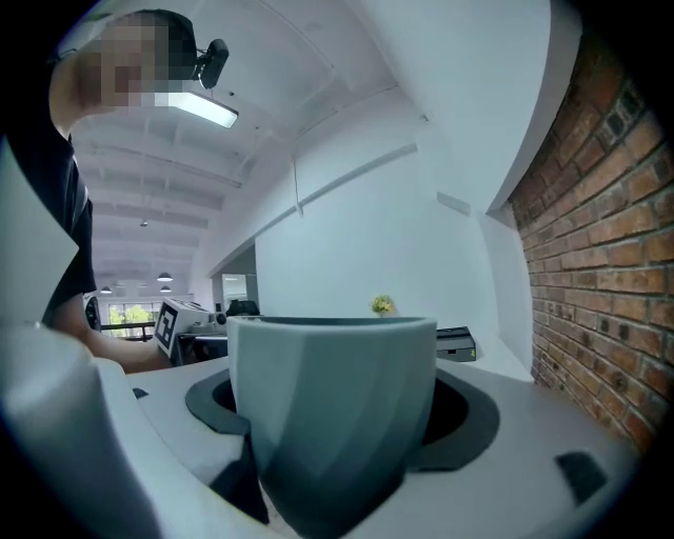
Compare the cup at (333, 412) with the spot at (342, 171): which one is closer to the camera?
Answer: cup at (333, 412)
